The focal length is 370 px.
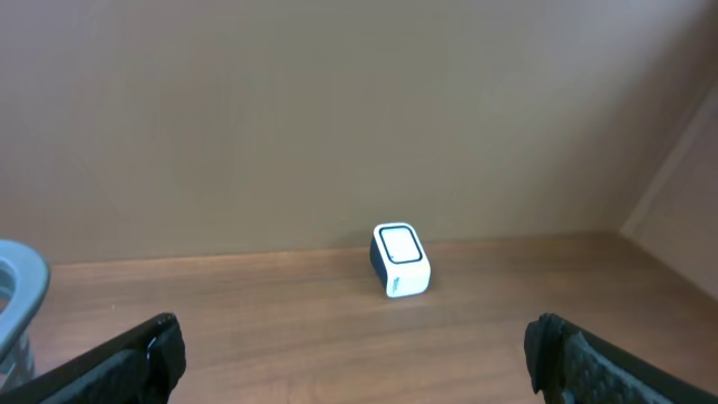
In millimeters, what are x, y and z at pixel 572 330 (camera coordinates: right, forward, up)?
(47, 79, -28)

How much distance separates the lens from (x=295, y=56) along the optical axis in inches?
21.70

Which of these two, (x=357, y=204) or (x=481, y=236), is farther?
(x=481, y=236)

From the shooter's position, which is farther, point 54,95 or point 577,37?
point 577,37

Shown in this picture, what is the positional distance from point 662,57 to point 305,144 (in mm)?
731

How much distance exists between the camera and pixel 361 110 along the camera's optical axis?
2.050ft

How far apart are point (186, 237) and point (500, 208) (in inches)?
26.27

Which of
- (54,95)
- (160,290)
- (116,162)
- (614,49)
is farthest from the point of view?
(614,49)

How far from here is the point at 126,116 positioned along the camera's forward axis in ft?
1.755

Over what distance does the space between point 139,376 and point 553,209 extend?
0.960 metres

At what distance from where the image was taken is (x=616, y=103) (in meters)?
0.756

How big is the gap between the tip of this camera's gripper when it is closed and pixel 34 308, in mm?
255

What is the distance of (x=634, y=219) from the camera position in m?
0.962

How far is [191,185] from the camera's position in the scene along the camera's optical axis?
620mm

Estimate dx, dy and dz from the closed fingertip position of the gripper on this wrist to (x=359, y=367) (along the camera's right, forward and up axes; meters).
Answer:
(0.000, 0.445, -0.211)

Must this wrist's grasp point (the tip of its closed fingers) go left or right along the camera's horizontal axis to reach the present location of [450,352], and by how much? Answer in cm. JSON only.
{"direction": "right", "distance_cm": 14.6}

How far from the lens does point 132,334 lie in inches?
3.00

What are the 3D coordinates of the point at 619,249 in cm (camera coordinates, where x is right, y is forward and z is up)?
(65.5, 90.8, -11.7)

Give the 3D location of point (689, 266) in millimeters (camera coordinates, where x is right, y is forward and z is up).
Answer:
(778, 850, -150)

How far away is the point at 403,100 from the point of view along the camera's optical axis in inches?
24.99

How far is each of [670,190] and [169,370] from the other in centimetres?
112.8

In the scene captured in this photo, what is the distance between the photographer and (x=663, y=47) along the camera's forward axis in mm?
711

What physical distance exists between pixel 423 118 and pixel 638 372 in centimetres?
63.1

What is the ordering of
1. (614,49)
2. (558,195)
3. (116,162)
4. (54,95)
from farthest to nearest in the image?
(558,195), (614,49), (116,162), (54,95)

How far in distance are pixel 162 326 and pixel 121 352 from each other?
0.014m

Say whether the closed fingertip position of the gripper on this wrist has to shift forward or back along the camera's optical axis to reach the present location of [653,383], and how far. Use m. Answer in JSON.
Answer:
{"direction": "back", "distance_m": 0.036}

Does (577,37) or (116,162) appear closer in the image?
(116,162)
